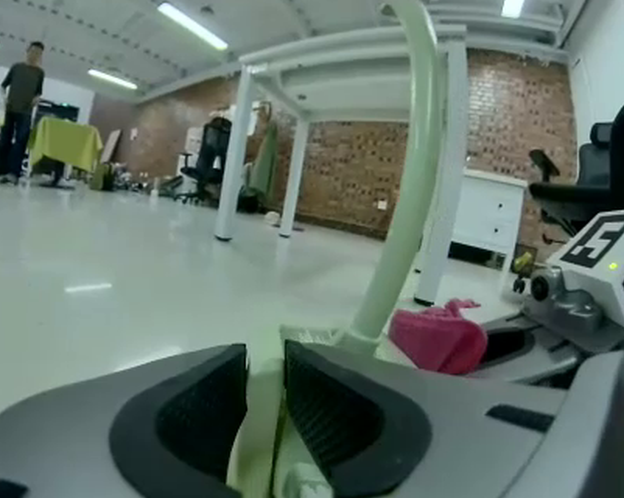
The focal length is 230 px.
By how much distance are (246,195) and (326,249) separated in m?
1.949

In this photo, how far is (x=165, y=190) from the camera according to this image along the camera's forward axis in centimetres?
327.6

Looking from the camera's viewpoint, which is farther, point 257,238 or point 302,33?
point 302,33

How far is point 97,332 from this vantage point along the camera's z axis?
20.5cm

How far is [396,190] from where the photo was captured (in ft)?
8.682

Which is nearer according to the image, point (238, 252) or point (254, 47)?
point (238, 252)

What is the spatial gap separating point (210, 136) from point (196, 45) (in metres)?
2.435

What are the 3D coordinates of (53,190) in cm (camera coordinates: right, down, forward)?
(-230.3, -49.7, 130.9)

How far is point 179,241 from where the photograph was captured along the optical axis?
0.728 metres

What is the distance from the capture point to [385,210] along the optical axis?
2706 millimetres

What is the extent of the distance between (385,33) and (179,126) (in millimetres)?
4687

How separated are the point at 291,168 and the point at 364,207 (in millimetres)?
1686

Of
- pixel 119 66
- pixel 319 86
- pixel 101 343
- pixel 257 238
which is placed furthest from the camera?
pixel 119 66

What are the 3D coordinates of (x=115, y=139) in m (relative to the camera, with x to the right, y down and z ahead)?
(-5.292, -3.029, 4.658)

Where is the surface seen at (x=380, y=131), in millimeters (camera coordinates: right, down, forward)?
(854, -1367, 2636)

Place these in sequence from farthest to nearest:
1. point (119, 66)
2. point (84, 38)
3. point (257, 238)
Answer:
point (119, 66) > point (84, 38) > point (257, 238)

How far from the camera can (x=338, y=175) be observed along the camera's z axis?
2880mm

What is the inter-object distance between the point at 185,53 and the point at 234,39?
3.804 feet

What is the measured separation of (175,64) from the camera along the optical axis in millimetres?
3480

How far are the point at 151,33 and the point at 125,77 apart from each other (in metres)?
2.123

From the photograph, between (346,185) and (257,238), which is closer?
(257,238)

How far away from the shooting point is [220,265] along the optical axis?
1.923ft

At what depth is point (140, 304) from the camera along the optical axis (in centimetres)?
30.0
